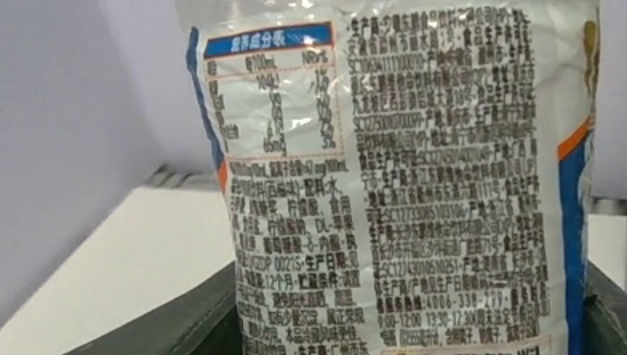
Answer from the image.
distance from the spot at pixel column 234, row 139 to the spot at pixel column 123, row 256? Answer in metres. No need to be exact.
around 0.89 m
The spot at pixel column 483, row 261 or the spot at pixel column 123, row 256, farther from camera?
the spot at pixel column 123, row 256
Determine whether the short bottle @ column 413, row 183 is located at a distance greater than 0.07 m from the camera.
yes
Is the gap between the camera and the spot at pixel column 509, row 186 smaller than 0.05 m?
no
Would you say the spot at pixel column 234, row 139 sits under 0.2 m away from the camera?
yes
